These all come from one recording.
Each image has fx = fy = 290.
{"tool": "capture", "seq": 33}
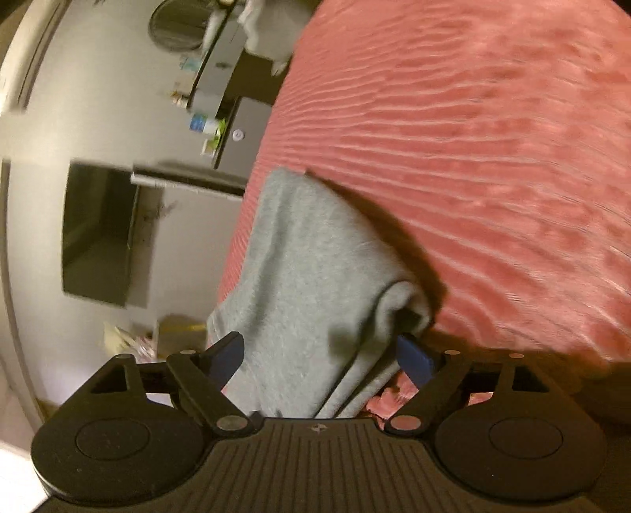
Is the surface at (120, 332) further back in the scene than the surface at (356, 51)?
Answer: Yes.
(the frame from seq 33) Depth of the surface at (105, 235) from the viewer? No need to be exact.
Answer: Looks like 1.8 m.
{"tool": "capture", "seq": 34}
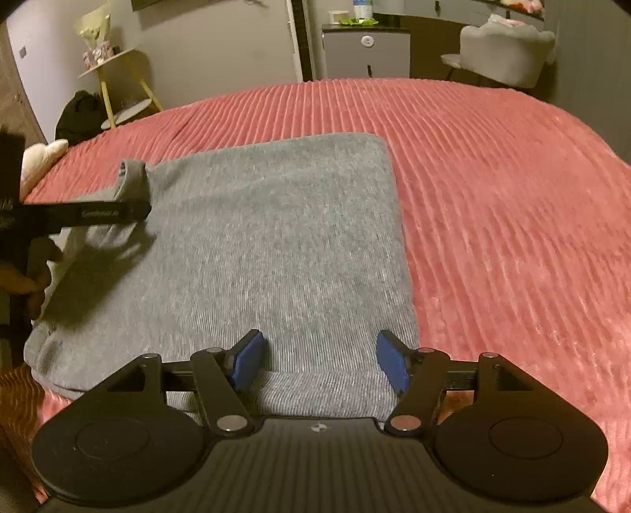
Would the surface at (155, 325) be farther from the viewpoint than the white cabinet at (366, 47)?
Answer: No.
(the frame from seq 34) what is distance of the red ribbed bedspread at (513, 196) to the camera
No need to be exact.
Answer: Maybe 0.3 m.
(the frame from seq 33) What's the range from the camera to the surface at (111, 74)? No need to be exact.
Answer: Roughly 1.4 m from the viewpoint.
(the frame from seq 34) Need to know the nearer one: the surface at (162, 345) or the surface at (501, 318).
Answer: The surface at (162, 345) is closer to the camera.
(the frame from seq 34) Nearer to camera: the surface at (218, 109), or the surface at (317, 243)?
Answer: The surface at (317, 243) is closest.
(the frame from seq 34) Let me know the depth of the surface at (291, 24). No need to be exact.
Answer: Approximately 1.2 m.
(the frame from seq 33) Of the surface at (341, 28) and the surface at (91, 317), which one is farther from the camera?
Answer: The surface at (91, 317), by depth.
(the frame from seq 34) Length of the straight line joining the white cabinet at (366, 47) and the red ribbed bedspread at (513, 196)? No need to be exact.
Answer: They're about 1.3 m apart.
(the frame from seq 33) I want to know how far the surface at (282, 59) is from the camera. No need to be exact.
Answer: It's roughly 1.2 m from the lens.
